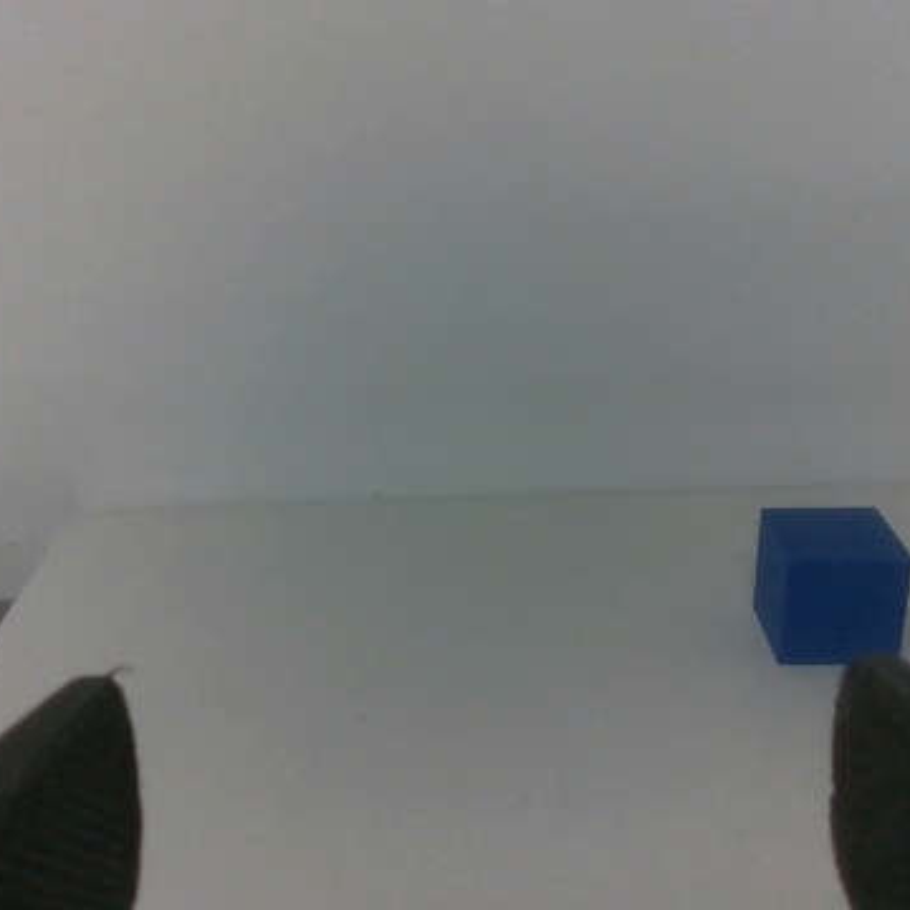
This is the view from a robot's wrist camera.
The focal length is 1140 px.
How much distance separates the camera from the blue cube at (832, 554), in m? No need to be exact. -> Roughly 0.46 metres from the viewpoint.
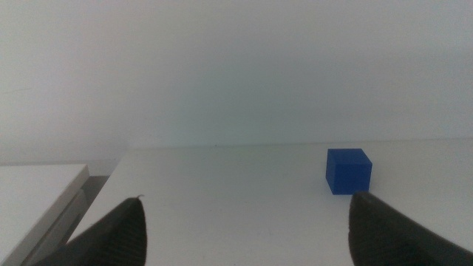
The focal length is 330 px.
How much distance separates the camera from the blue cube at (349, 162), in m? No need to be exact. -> Roughly 0.46 metres from the viewpoint.
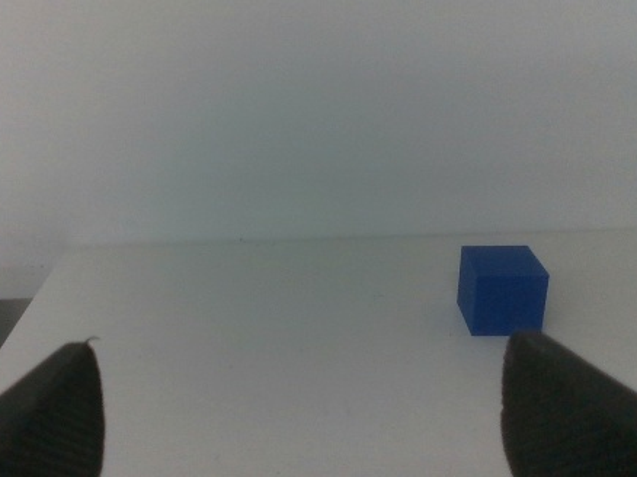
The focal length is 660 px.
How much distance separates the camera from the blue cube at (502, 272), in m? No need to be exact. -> Roughly 0.46 metres from the viewpoint.
